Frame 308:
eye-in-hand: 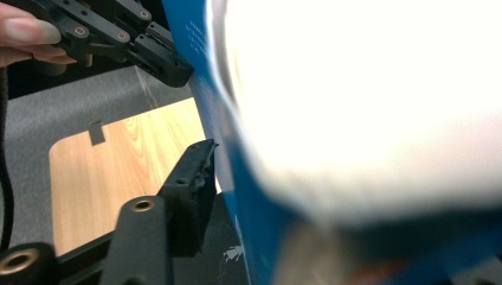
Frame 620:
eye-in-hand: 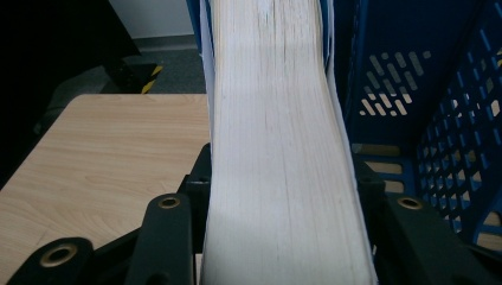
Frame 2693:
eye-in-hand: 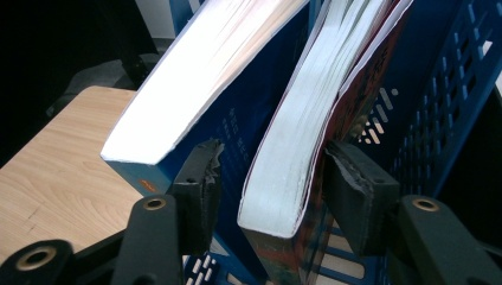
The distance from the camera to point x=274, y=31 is 13.4 centimetres.
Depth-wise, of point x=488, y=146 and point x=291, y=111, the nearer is point x=291, y=111.
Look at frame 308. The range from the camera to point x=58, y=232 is 32.3 centimetres.
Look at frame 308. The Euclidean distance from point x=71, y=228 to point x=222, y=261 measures 19.8 centimetres.
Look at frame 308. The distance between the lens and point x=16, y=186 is 104.5 centimetres.
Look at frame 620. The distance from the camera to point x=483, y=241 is 24.5 centimetres.
